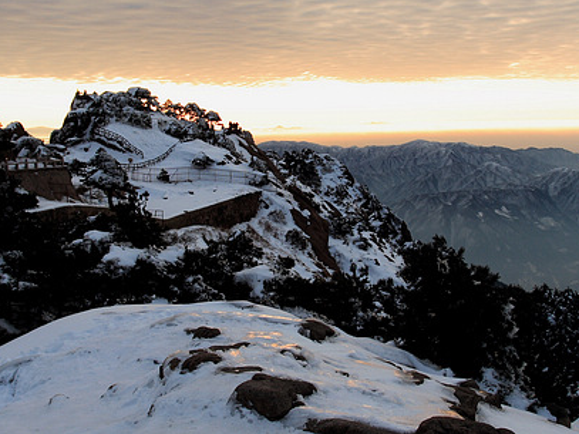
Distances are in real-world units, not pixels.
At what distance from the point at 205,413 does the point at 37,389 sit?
14.4 feet

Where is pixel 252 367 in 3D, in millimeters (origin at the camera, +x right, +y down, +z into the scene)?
(-625, 2567, 9553)

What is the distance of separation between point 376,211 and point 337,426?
227ft

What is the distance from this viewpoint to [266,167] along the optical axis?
57675 millimetres

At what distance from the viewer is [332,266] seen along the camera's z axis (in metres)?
40.5

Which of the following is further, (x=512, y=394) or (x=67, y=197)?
(x=67, y=197)

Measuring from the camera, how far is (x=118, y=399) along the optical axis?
9.76 metres

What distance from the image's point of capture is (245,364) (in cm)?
978

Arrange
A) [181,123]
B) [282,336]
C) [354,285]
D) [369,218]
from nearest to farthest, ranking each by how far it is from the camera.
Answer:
[282,336], [354,285], [181,123], [369,218]

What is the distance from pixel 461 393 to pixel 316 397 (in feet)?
13.5

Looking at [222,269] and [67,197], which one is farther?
[67,197]

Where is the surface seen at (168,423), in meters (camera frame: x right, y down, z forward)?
(-1.76, 3.00, 8.21)

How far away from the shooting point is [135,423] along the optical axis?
8.58 meters

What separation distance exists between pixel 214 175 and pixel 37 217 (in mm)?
19916

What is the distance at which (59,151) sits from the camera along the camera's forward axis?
41979 millimetres

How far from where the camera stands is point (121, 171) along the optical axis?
4102cm

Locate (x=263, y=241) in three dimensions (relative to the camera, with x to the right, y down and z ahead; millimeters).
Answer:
(-1713, 1623, 37612)

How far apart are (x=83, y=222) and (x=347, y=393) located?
20171 mm

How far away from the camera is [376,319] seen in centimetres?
2138

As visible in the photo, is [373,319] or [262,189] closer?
[373,319]

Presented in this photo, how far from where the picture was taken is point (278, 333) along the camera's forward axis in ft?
41.8

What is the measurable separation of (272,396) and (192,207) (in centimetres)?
2877

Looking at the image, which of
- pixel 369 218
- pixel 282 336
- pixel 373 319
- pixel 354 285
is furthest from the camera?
pixel 369 218
